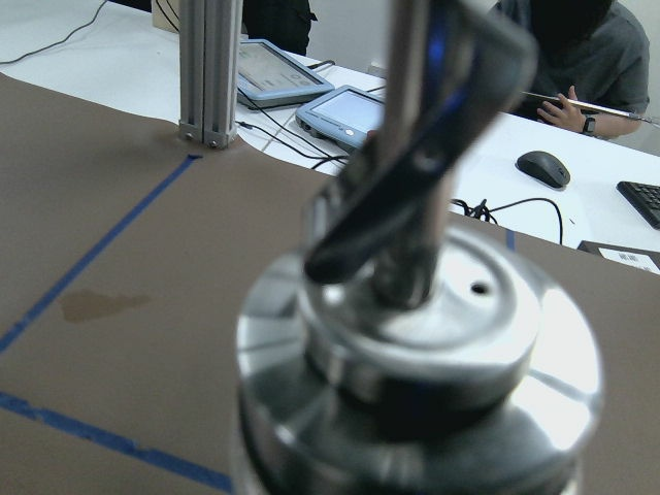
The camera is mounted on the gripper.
[INFO] pixel (x=129, y=157) depth from viewpoint: 56.6 cm
[INFO] measured depth of pixel (x=510, y=76): 9.6 cm
[INFO] depth margin pixel (x=646, y=290) over pixel (x=492, y=410): 43.5 cm
